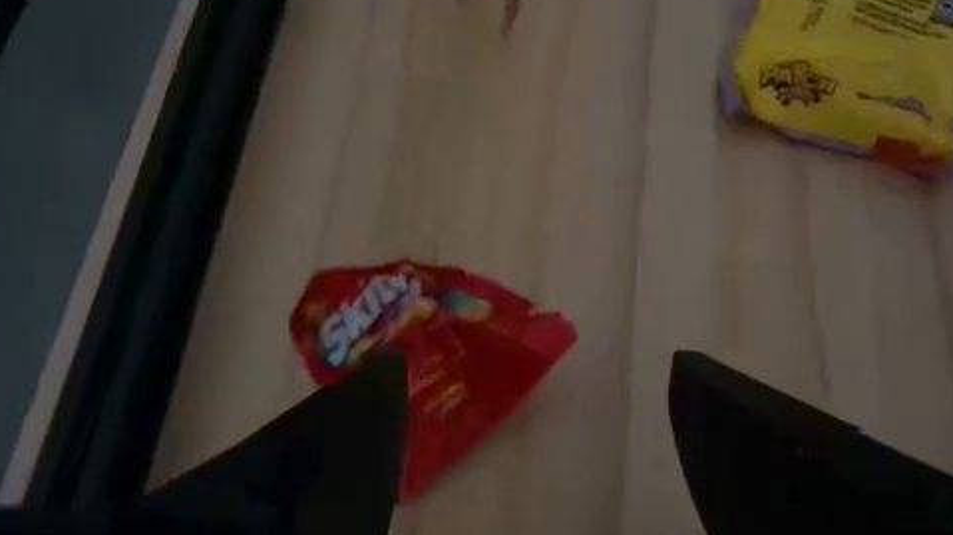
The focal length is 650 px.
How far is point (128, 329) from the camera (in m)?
0.19
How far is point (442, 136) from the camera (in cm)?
20.7
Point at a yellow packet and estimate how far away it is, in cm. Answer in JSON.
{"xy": [856, 64], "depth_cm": 19.7}
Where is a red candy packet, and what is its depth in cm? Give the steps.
Pixel: (480, 345)
Opposite edges: (365, 269), (496, 423)
Size in the image = √((496 − 365)² + (423 − 269)²) = 202 px
Physical size ≈ 5.6 cm
Distance from the camera = focal length × physical size / size in the image = 650 × 5.6 / 202 = 18.0 cm
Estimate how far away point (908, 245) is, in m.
0.19
